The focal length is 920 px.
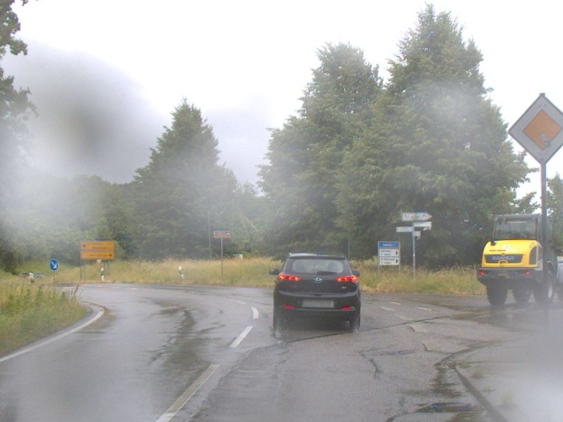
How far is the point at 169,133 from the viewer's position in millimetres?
69272

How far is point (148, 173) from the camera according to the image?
225 ft

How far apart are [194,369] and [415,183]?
28.4 metres

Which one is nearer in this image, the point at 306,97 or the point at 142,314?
the point at 142,314

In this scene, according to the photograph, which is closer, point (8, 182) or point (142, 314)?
point (8, 182)

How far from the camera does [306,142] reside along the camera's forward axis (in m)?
51.0

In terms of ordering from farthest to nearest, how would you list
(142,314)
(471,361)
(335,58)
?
(335,58) > (142,314) > (471,361)

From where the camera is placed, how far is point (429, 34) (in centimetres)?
1100

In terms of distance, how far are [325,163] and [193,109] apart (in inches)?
913

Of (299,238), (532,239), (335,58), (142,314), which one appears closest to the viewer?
(142,314)

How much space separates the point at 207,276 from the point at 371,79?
46.0 feet

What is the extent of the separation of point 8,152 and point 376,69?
118 ft

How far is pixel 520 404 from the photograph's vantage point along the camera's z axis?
883 cm

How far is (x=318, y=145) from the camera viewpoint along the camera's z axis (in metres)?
50.1

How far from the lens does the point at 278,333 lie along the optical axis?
1711 cm

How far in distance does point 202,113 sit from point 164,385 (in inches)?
2358

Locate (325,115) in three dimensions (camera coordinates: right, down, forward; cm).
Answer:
(241, -499, 5093)

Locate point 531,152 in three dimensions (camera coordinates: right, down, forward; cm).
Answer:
(300, -67, 1100)

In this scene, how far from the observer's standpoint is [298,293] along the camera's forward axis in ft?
56.4

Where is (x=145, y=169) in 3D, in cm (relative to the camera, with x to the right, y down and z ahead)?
(-996, -289, 6872)

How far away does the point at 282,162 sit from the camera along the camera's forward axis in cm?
5114

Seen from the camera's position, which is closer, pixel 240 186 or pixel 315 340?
pixel 315 340

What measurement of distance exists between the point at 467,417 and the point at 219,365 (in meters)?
4.63
